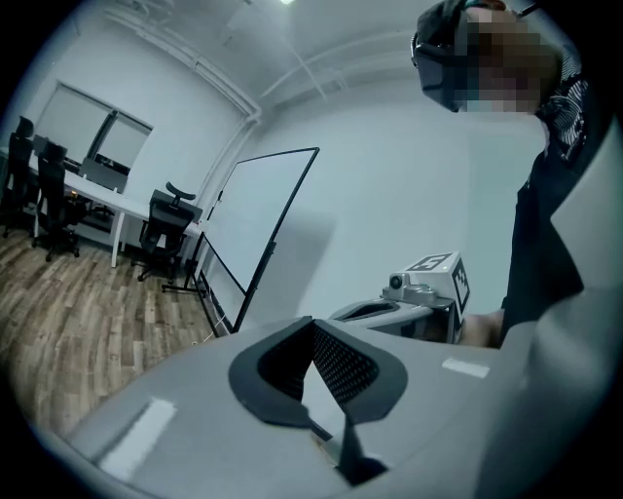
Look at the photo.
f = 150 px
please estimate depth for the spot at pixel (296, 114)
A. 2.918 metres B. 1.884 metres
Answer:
B. 1.884 metres
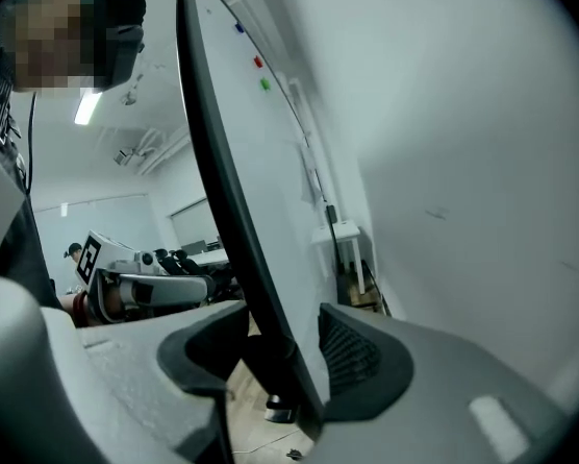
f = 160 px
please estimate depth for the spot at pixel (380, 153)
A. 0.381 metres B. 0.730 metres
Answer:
B. 0.730 metres
